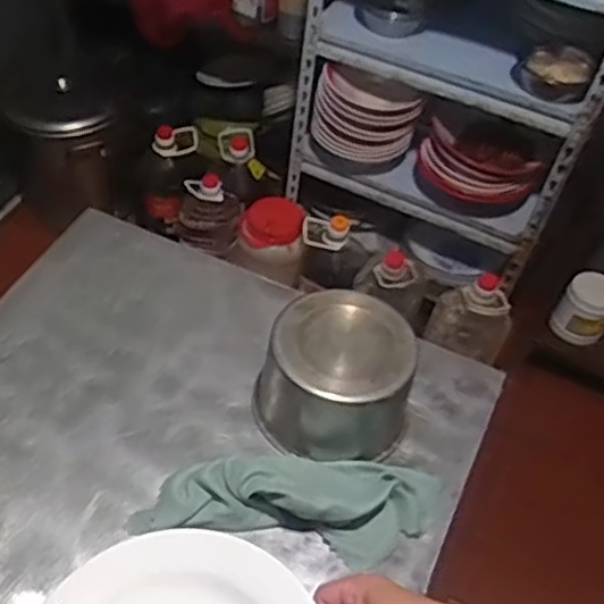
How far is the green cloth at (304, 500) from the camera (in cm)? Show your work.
Opposite edges: (163, 482), (431, 525)
Real size: about 27.5 cm
Size in pixels = sqrt((431 - 163)^2 + (525 - 482)^2) = 271 px
Focal length: about 730 px
Depth = focal length * real size / size in pixels = 730 * 27.5 / 271 = 74.1 cm
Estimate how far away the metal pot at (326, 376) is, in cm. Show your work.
Opposite edges: (335, 290), (335, 460)
Real size: about 18.5 cm
Size in pixels = 460 - 290 = 170 px
Depth = focal length * real size / size in pixels = 730 * 18.5 / 170 = 79.4 cm
